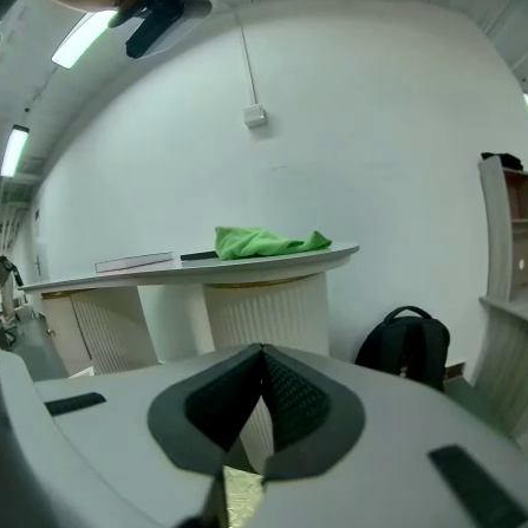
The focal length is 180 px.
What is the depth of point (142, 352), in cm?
58.4
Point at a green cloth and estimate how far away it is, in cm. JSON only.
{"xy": [266, 241], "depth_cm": 24.4}
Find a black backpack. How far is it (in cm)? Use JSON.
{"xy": [404, 345], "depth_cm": 41.1}
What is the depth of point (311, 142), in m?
0.608
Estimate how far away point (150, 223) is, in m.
0.844
